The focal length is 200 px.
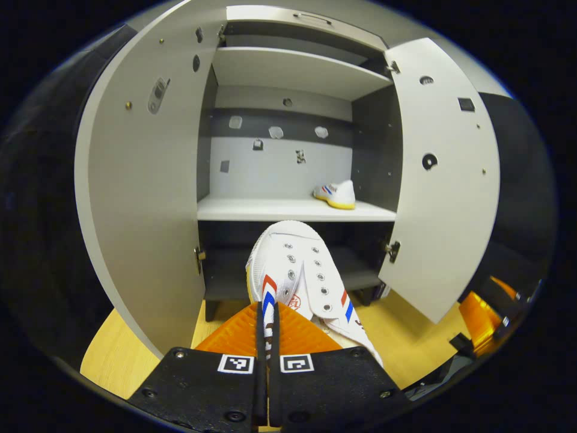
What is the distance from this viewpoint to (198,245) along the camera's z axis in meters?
0.329

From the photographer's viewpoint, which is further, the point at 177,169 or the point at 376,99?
the point at 376,99

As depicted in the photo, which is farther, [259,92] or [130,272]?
[259,92]

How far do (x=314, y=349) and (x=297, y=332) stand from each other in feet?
0.065

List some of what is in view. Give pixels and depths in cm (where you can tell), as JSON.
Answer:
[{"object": "white shoe", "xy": [298, 273]}, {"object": "open shoe cabinet", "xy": [298, 210], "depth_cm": 38.7}]

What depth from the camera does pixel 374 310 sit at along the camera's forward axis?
0.477 meters

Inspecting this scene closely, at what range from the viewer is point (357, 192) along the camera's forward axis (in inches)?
24.52

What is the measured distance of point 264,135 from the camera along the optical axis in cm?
53.9

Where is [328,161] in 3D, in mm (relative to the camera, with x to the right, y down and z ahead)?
(138, -210, 618)

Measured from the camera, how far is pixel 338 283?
0.563 feet

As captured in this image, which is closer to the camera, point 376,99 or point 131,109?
point 131,109

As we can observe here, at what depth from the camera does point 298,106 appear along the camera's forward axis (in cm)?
53.1

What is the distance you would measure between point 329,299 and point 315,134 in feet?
1.887

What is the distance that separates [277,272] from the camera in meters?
0.162

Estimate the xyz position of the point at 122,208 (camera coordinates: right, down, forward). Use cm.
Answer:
(-12.0, -0.7, 10.1)

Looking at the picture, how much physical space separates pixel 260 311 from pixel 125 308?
0.109 meters

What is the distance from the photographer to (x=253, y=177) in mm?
576

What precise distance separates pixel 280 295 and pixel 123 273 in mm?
129
